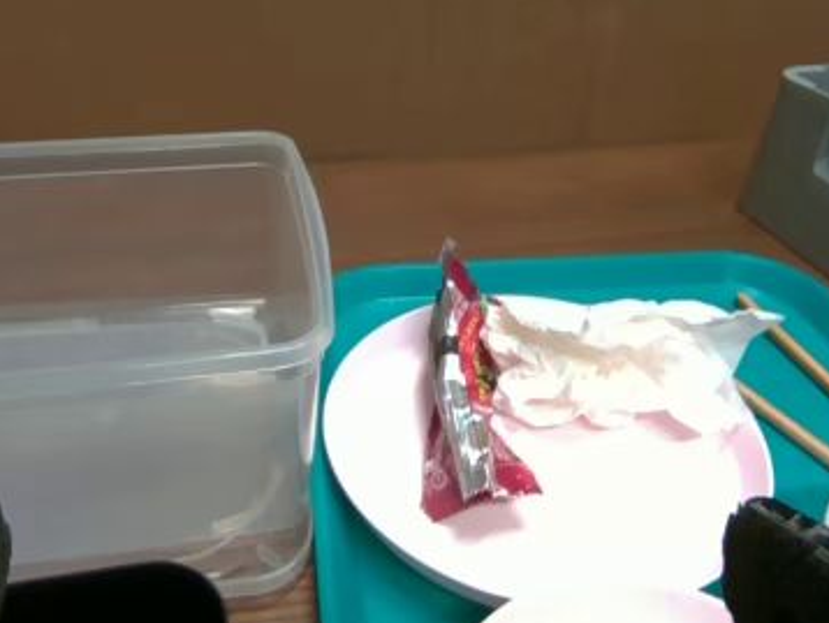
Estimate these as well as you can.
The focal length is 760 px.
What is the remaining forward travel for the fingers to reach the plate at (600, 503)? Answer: About 6.4 inches, forward only.
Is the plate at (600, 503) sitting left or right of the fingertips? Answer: Right, as far as I can tell.
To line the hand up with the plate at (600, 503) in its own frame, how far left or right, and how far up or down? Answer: Move the gripper 3.7 inches right and 6.0 inches down.
